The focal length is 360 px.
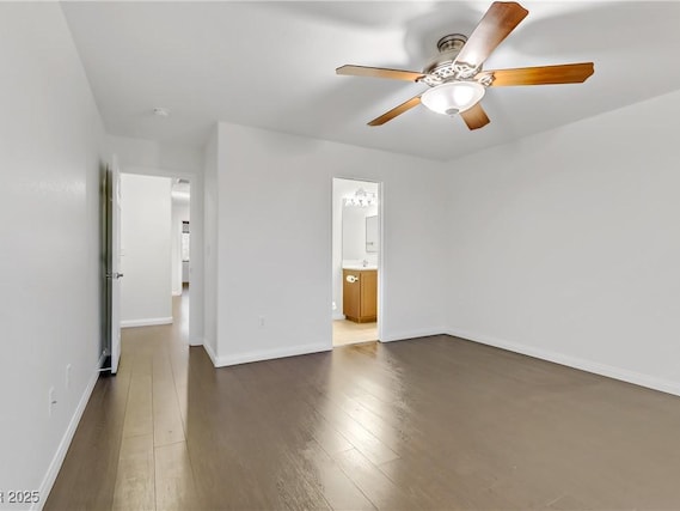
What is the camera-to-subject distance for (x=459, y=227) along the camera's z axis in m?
4.86

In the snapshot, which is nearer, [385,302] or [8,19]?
[8,19]

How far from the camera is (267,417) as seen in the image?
2.50 m

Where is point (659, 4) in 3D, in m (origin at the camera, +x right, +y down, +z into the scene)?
(1.69, -1.33, 1.84)

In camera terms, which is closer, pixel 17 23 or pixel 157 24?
pixel 17 23

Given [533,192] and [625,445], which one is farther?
[533,192]

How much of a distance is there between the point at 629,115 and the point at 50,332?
14.7ft

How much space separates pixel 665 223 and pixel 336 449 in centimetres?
316

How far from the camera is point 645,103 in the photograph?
9.77ft

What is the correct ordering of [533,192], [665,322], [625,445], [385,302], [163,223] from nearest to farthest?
1. [625,445]
2. [665,322]
3. [533,192]
4. [385,302]
5. [163,223]

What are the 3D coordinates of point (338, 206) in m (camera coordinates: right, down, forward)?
(-0.01, -0.84, 6.17)

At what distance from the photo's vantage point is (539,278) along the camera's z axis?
384cm

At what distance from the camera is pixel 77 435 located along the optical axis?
2257 mm

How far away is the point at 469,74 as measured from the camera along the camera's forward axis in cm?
212

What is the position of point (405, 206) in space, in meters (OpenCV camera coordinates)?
(0.88, -0.66, 4.77)

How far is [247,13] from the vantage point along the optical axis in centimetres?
198

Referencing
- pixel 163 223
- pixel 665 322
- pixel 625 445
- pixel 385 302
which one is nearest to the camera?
pixel 625 445

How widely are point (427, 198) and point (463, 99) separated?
9.25 ft

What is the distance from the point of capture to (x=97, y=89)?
114 inches

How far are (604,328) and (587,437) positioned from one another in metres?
1.51

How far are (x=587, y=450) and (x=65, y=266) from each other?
3.19 metres

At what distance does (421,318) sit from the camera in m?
4.87

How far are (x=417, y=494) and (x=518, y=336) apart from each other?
2.93m
